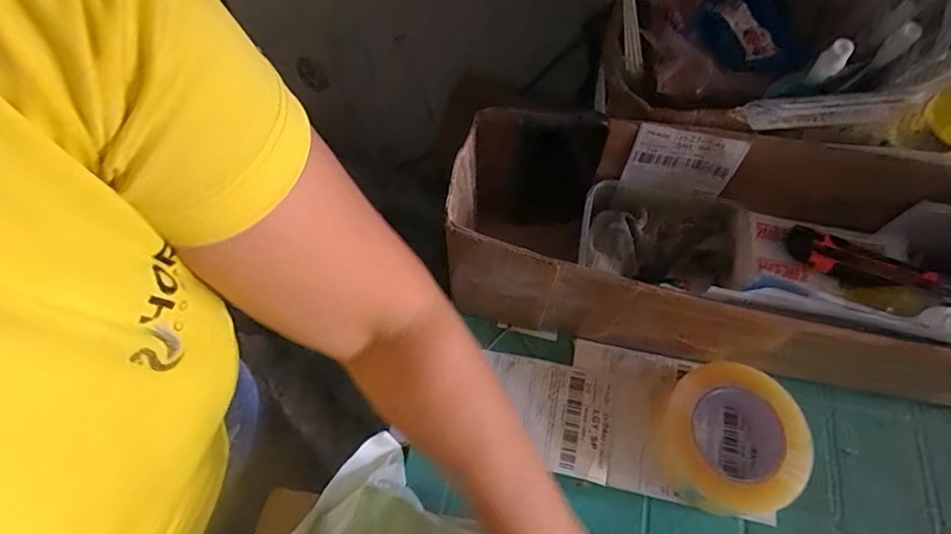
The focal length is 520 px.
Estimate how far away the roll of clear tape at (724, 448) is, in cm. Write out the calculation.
Edges: (654, 438), (813, 438)
Actual span ≈ 14.3 cm
Apparent span = 813 − 654 = 159 px
Distance = focal length × actual span / apparent span = 520 × 14.3 / 159 = 46.8 cm
